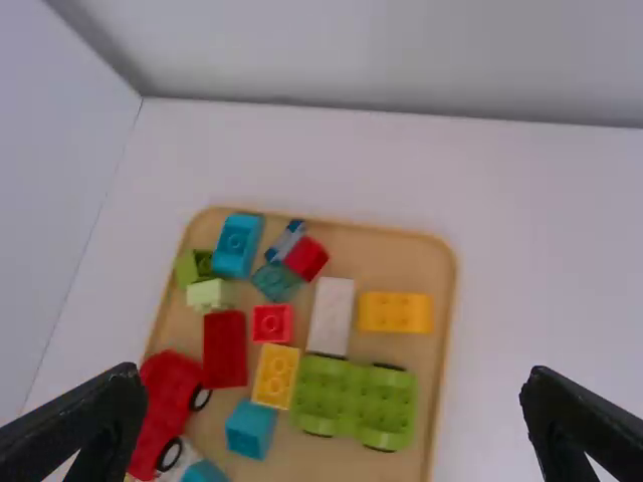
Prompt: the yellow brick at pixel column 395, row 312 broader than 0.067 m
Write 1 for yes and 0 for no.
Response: 0

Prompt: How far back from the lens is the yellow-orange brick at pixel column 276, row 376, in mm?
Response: 321

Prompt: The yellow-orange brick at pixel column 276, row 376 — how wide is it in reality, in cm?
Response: 3.4

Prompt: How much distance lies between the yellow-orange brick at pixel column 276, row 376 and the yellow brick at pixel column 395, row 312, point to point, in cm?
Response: 11.0

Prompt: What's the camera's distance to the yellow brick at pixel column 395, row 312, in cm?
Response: 31.9

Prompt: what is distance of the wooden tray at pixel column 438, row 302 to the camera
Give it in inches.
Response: 13.1

